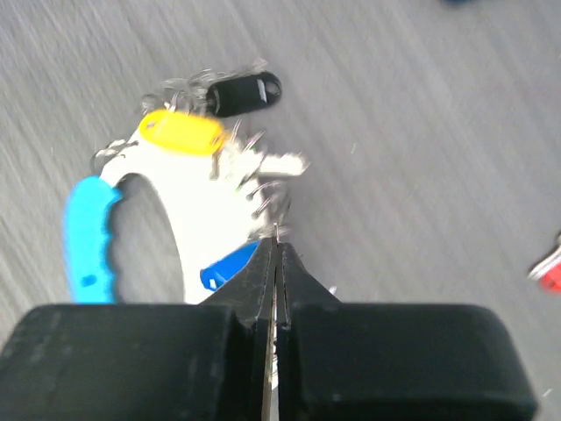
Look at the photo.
| camera-nearest of the surface at (47, 189) and the surface at (499, 67) | the surface at (47, 189) |
| camera-nearest of the surface at (470, 182) and the surface at (115, 246) | the surface at (115, 246) |
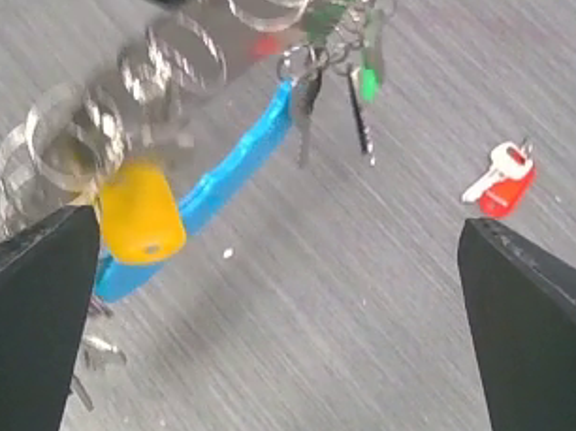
| camera-nearest of the surface at (426, 224) and the surface at (117, 221) | the surface at (117, 221) |
| camera-nearest of the surface at (524, 155) and the surface at (121, 352) | the surface at (121, 352) |
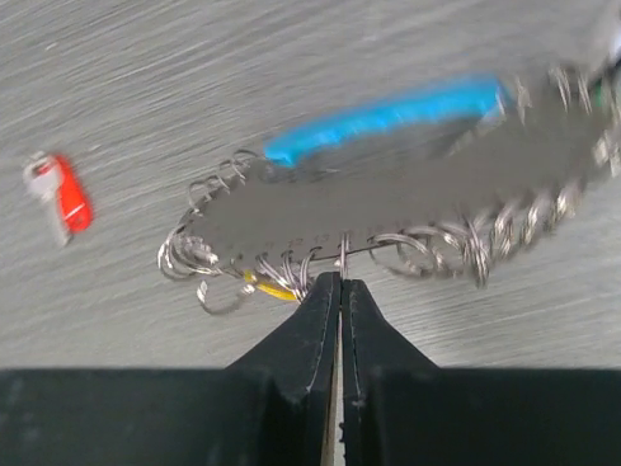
| camera-nearest of the surface at (579, 258) and the surface at (249, 146) | the surface at (579, 258) |
| camera-nearest of the surface at (114, 462) and the surface at (368, 100) | the surface at (114, 462) |
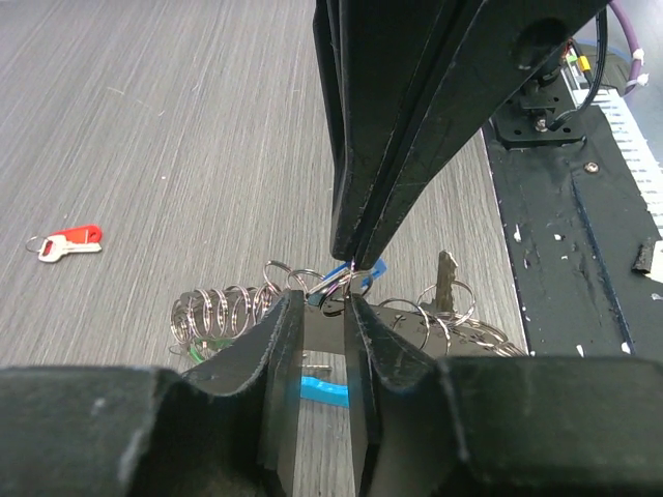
| camera-nearest of the surface at (340, 241) and the surface at (403, 307) | the surface at (340, 241) |
| camera-nearest of the surface at (621, 265) and the surface at (38, 182) | the surface at (621, 265) |
